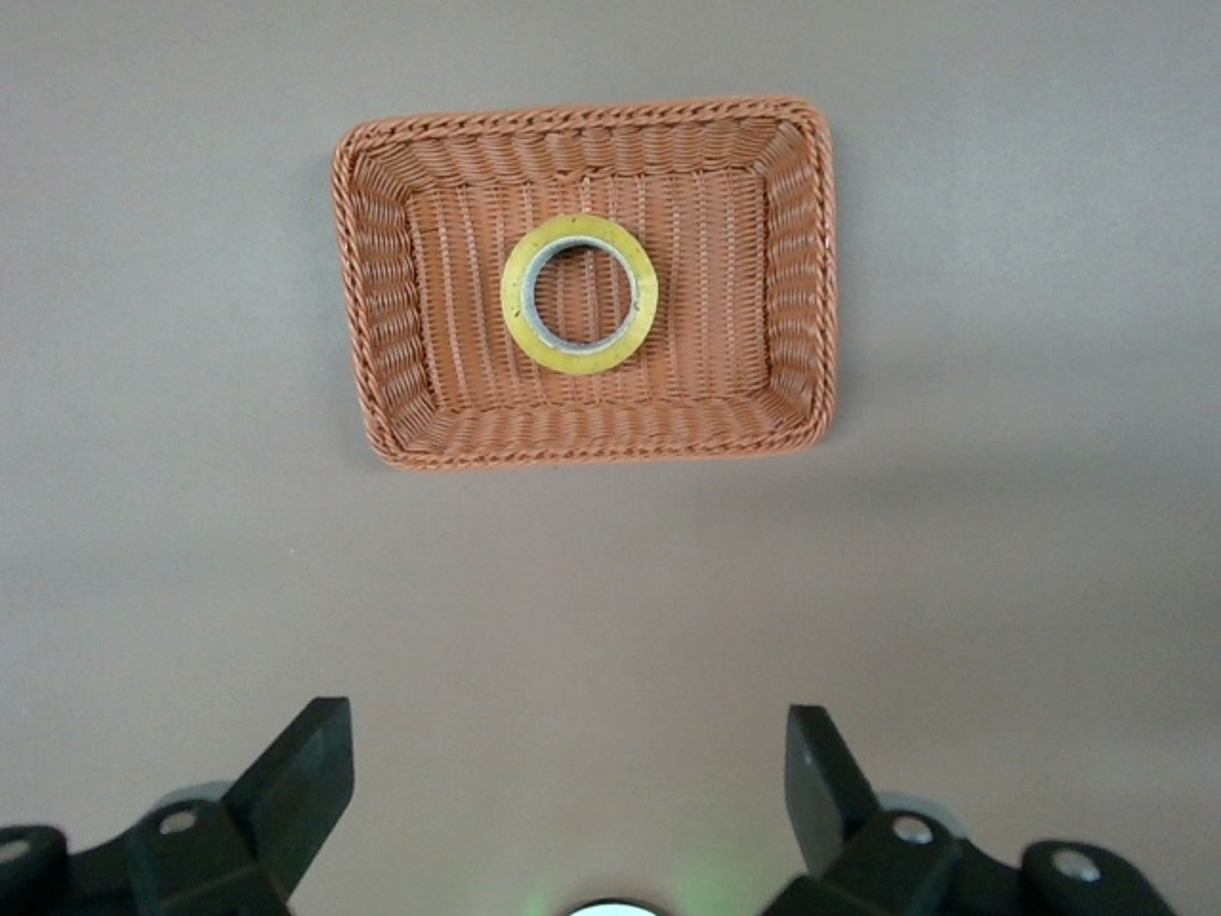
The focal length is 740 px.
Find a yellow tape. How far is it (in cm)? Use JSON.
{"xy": [569, 229], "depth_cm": 52.0}
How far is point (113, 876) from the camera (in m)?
0.101
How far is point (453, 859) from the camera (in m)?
0.695
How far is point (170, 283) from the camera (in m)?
0.583
